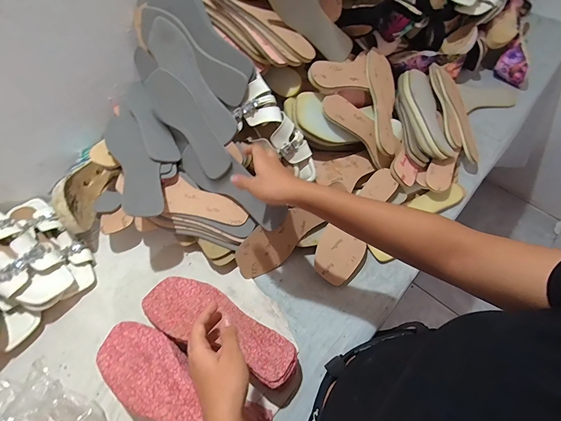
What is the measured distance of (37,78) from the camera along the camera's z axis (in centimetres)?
68.3

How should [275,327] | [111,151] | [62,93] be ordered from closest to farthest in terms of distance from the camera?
[275,327], [111,151], [62,93]

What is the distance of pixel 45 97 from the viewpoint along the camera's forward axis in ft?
2.294

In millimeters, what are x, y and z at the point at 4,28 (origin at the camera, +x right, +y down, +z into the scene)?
(-493, -328, 639)

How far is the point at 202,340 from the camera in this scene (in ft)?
1.208

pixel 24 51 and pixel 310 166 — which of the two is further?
pixel 24 51

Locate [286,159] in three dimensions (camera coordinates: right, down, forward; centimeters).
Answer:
(1.4, -9.2, 59.2)

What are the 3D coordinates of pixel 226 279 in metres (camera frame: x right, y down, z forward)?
(-0.098, 0.128, 0.615)

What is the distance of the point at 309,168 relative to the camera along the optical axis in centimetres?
59.4

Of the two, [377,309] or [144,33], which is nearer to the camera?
[377,309]

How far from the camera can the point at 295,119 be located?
2.015 feet

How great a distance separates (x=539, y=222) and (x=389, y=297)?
1.369 metres

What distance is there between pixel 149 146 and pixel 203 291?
0.291 m

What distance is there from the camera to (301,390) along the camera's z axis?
1.655ft

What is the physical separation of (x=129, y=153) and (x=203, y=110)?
15.3 centimetres

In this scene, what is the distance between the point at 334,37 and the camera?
2.006 feet

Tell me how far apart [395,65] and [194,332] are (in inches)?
27.83

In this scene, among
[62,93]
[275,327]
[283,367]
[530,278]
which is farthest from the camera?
[62,93]

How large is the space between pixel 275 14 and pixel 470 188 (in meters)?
0.530

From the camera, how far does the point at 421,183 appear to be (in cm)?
63.6

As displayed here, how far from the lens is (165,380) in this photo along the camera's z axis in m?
0.455

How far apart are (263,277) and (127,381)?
251 mm

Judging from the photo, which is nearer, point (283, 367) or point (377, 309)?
point (283, 367)
